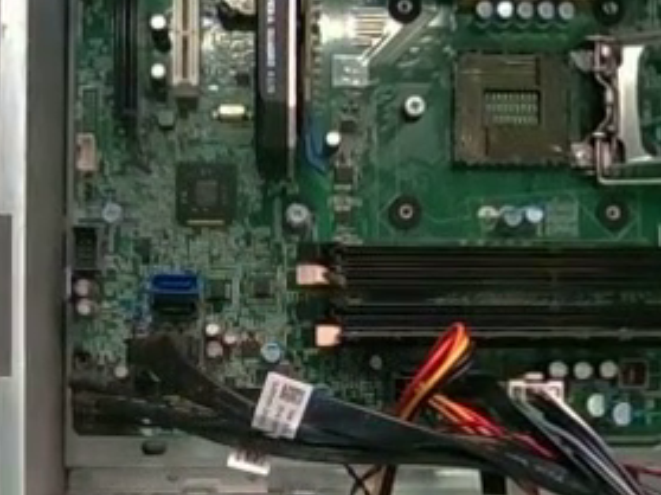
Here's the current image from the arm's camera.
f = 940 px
whether the surface at (x=451, y=221) is farther from the viewer than the surface at (x=41, y=429) Yes.
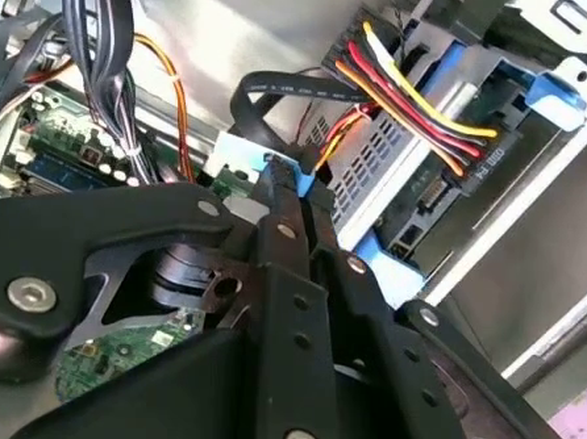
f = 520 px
whether the surface at (x=442, y=287) is farther from the viewer than the surface at (x=440, y=338) Yes.
